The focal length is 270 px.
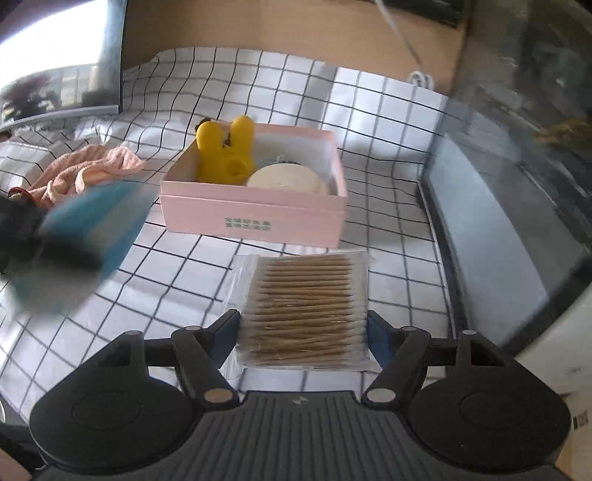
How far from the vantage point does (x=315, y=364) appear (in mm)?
118

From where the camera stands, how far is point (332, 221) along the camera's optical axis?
11.04 inches

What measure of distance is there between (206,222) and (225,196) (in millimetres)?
44

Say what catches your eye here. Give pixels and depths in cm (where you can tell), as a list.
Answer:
- dark glass case (518,167)
- checked cloth (370,122): 40.2 cm
- dark monitor (63,63)
- white cable (407,44)
- yellow rabbit toy (226,155): 33.7 cm
- pink towel (81,174): 27.6 cm

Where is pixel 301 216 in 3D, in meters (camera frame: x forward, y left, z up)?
(0.278, -0.005, 0.034)

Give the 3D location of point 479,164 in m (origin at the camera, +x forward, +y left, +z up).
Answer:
(0.239, -0.199, 0.094)

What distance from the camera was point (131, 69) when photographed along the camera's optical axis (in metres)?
0.415

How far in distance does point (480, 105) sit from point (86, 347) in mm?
492

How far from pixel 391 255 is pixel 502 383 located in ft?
0.908

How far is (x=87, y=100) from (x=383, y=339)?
1.961 ft

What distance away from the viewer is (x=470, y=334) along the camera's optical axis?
0.077 meters

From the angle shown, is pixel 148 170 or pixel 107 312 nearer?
pixel 107 312

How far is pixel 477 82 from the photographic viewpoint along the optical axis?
0.777ft

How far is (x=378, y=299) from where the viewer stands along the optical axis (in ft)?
0.885

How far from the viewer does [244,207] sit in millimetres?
272

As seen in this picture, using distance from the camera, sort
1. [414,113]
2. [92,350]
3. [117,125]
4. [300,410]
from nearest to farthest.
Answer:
[300,410], [92,350], [414,113], [117,125]

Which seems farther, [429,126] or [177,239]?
[429,126]

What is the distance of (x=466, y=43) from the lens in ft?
0.784
